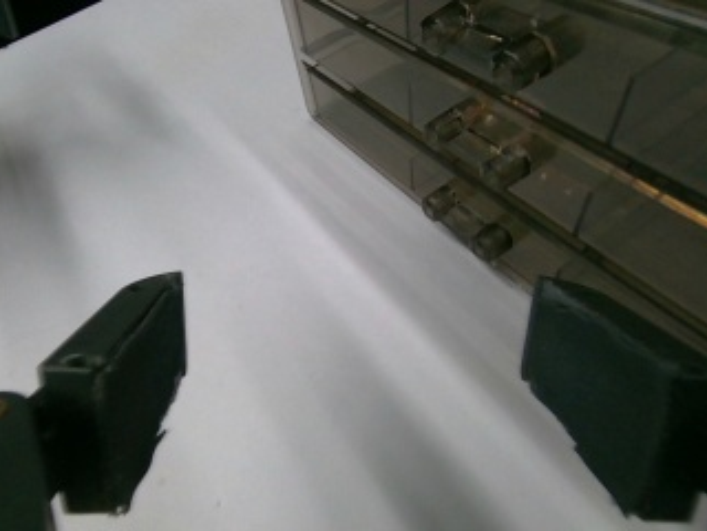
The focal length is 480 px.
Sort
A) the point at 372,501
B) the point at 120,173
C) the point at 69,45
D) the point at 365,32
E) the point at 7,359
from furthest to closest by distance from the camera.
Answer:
1. the point at 69,45
2. the point at 120,173
3. the point at 7,359
4. the point at 365,32
5. the point at 372,501

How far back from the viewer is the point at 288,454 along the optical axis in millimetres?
157

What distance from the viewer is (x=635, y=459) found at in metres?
0.072

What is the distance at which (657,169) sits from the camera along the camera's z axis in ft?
0.364

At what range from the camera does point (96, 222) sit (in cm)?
23.7

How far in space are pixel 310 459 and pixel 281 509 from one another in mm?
17

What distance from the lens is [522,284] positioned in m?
0.179

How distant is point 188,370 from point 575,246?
14.0 cm

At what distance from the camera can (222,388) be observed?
0.570 feet

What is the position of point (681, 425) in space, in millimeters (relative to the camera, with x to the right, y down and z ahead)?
(43, 21, 67)

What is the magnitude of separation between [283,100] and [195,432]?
18.5 centimetres

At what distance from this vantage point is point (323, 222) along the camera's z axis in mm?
213

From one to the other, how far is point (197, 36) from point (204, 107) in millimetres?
87

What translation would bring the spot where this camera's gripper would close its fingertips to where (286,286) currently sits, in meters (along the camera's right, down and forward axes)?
(-0.026, 0.002, 0.084)

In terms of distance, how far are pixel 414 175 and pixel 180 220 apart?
0.114 metres

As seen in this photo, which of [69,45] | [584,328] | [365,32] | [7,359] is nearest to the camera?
[584,328]

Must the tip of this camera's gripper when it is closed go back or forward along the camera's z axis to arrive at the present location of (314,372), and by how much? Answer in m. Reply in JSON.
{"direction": "forward", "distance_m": 0.060}

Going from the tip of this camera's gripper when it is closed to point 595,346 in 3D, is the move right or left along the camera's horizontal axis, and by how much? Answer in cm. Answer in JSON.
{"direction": "right", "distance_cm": 4.1}

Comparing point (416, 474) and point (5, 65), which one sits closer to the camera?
point (416, 474)

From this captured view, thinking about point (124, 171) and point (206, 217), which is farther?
point (124, 171)

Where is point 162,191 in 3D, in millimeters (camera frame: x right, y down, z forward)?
(-100, -39, 243)

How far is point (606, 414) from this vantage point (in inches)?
3.08

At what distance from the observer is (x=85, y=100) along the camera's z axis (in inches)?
12.16

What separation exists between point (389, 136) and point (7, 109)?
296mm

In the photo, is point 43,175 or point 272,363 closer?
point 272,363

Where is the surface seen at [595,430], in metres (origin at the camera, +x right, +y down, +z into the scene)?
(0.038, 0.026, 0.081)

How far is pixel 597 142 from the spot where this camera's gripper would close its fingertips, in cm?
7.0
